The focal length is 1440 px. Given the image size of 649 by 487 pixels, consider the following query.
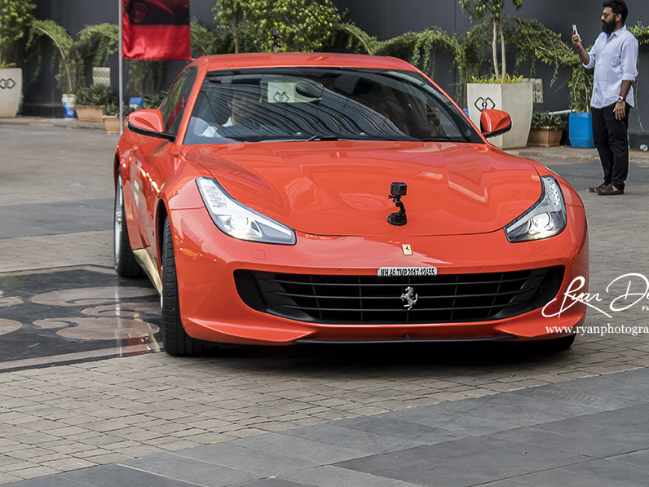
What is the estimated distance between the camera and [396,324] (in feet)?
21.3

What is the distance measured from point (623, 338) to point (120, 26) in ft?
57.1

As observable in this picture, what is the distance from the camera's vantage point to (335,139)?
304 inches

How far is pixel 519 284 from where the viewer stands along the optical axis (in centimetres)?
665

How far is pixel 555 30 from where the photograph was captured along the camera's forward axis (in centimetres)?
2088

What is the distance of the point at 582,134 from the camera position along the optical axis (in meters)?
20.0

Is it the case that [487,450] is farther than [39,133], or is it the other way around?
[39,133]

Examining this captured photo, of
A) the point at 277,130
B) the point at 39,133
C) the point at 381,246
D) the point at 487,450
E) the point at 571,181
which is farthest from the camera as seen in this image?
the point at 39,133

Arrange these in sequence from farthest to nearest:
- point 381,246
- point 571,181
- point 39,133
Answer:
point 39,133
point 571,181
point 381,246

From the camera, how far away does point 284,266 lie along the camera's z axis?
641cm

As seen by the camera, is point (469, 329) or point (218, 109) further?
point (218, 109)

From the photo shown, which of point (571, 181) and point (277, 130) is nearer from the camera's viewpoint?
point (277, 130)

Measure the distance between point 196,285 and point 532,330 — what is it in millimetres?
1553

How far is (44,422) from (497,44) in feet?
53.3

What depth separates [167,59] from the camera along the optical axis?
21307 mm

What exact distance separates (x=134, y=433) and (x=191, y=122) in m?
2.70

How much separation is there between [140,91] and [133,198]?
17973 mm

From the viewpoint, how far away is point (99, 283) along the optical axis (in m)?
9.18

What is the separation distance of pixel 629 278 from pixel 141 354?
3.69m

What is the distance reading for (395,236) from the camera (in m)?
6.51

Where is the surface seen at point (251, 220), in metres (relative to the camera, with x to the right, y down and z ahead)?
(-0.33, -0.10, 6.60)

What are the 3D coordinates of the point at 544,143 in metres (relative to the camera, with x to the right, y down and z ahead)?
(3.10, -1.42, 20.50)

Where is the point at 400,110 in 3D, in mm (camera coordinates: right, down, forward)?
(423, -737, 8031)
